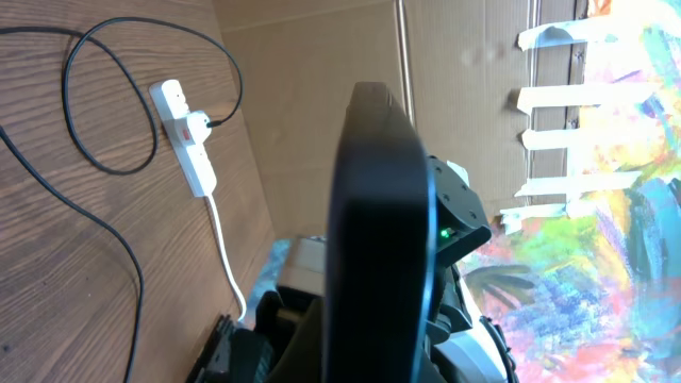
<question>So how far away from us is the spot at pixel [43, 280] in this picture?</question>
<answer>around 34.0 cm</answer>
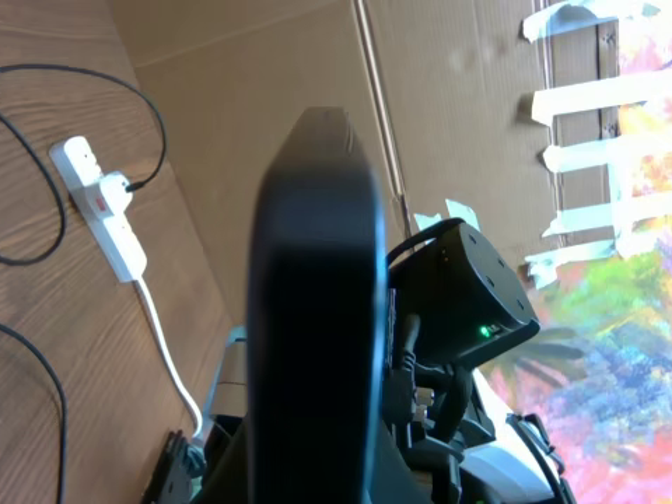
<question>So how far away from us is the spot at pixel [258, 23] in this picture?</question>
<answer>around 82.4 cm</answer>
